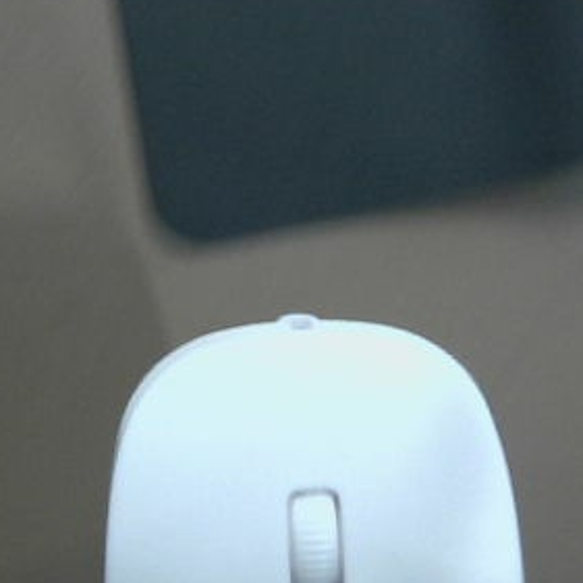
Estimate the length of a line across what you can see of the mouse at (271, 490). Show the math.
Real span: about 5.4 cm
Edge pixels: (110, 490), (513, 490)
Apparent span = 513 - 110 = 403 px
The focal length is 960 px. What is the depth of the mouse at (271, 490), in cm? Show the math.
Distance = focal length * real span / apparent span = 960 * 5.4 / 403 = 12.9 cm
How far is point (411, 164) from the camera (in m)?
0.24
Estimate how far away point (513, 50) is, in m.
0.25
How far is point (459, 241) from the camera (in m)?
0.24
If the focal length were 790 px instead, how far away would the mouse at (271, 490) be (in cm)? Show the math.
Distance = focal length * real span / apparent span = 790 * 5.4 / 403 = 10.6 cm
